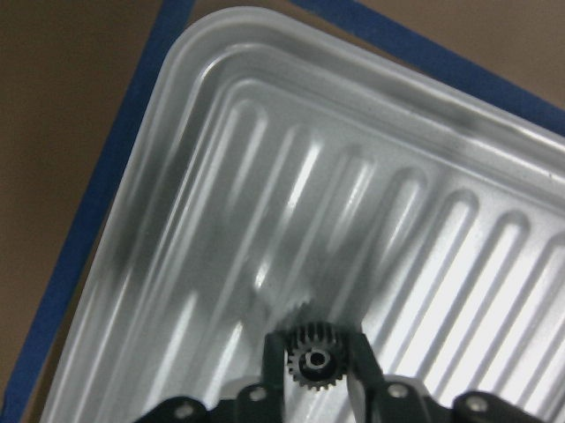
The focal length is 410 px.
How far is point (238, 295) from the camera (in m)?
0.151
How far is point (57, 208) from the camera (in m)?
0.149
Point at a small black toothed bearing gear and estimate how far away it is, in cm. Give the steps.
Position in the image: (316, 344)
Opposite edges: (317, 322), (317, 389)
Size in pixels = 389 - 322 = 67 px
Actual size ≈ 2.2 cm
Depth = focal length * actual size / size in pixels = 410 * 2.2 / 67 = 13.5 cm
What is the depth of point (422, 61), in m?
0.138
